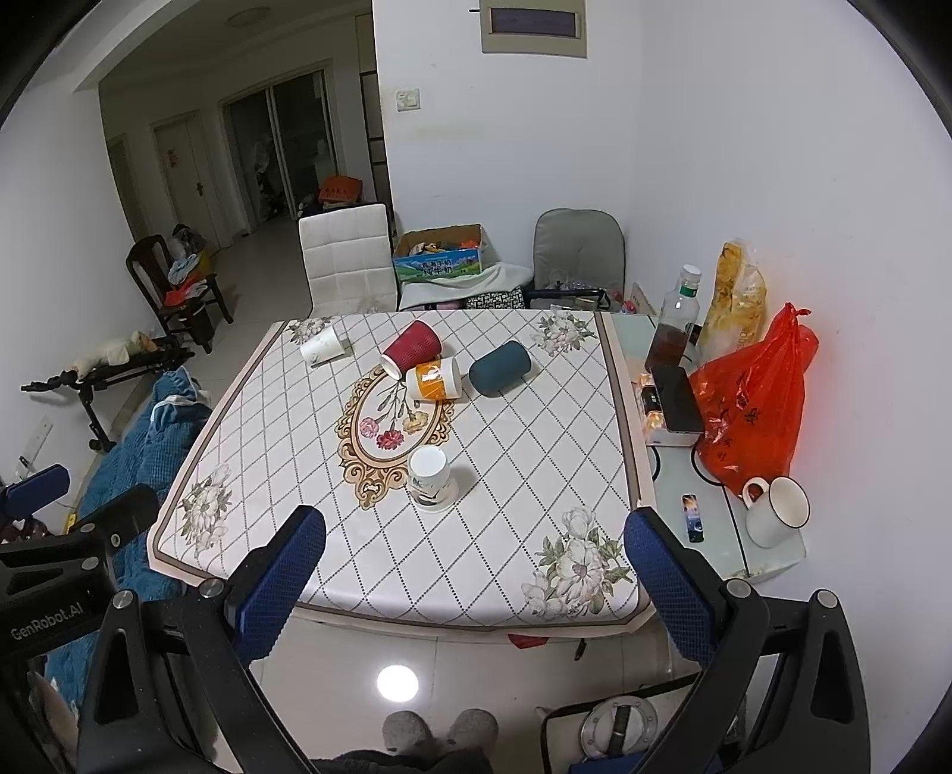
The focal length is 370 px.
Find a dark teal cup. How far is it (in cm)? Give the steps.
Pixel: (500, 368)
Edges: (473, 387), (528, 353)
Span in the image = √((528 - 473)² + (387 - 353)²) = 65 px
Actual span ≈ 12.3 cm
Depth = focal length × actual span / span in the image = 370 × 12.3 / 65 = 70.0 cm
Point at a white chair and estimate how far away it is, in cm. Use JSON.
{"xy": [348, 258], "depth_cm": 140.9}
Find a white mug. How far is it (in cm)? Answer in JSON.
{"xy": [773, 511], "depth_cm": 40.2}
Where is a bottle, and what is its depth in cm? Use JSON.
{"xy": [672, 321], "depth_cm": 64.5}
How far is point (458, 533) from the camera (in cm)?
51.1
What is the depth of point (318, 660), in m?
0.905
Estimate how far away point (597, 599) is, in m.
0.429
